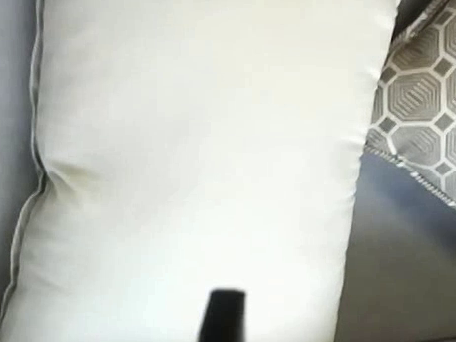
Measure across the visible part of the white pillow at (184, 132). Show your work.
True span ≈ 23.7 cm
Endpoints: (33, 115), (361, 154)
Apparent span = √((361 - 33)² + (154 - 115)²) = 330 px
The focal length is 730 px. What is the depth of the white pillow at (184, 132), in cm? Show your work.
Depth = focal length · true span / apparent span = 730 · 23.7 / 330 = 52.4 cm
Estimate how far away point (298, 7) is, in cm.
49.4
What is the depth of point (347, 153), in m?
0.553
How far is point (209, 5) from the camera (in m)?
0.478
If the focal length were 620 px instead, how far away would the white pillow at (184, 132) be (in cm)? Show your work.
Depth = focal length · true span / apparent span = 620 · 23.7 / 330 = 44.5 cm
